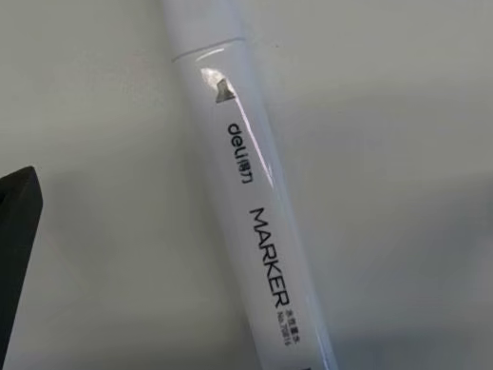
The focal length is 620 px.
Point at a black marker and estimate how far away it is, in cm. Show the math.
Location: (255, 240)
Endpoints: (217, 215), (290, 195)
Size in the image = sqrt((290 - 217)^2 + (215 - 195)^2) = 76 px
True size ≈ 1.6 cm
Distance from the camera = focal length * true size / size in the image = 620 * 1.6 / 76 = 13.1 cm
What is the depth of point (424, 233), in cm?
14.0
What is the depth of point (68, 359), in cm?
14.6
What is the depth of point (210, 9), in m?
0.12
